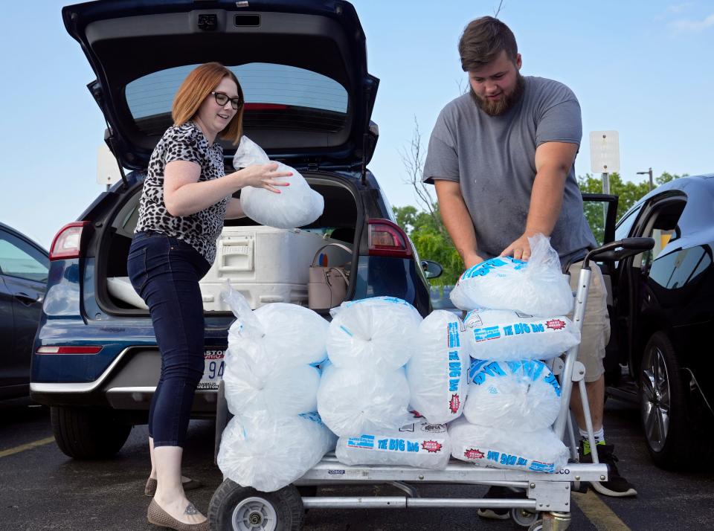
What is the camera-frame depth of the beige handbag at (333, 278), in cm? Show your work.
Opposite edges: (333, 241), (325, 311)
True span across the line of sight: about 36.9 cm
Span in the image = sqrt((333 - 325)^2 + (311 - 241)^2) = 70 px
Focal length: about 720 px
Distance from the camera = focal length * true span / span in the image = 720 * 36.9 / 70 = 379.5 cm
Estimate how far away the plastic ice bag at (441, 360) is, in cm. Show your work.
Opposite edges: (437, 309), (437, 424)
True span across the line of sight: about 37.1 cm
Span in the image = 424 - 309 = 115 px
Distance from the camera = focal length * true span / span in the image = 720 * 37.1 / 115 = 232.3 cm
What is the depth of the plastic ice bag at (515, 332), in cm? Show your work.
Opposite edges: (466, 334), (580, 338)
True span across the line of sight: about 37.5 cm
Span in the image = sqrt((580 - 466)^2 + (338 - 334)^2) = 114 px
Distance from the camera = focal length * true span / span in the image = 720 * 37.5 / 114 = 236.8 cm
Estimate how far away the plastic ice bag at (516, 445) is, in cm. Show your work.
Opposite edges: (449, 438), (568, 454)
True span across the line of sight: about 38.4 cm
Span in the image = sqrt((568 - 449)^2 + (454 - 438)^2) = 120 px
Distance from the camera = focal length * true span / span in the image = 720 * 38.4 / 120 = 230.4 cm
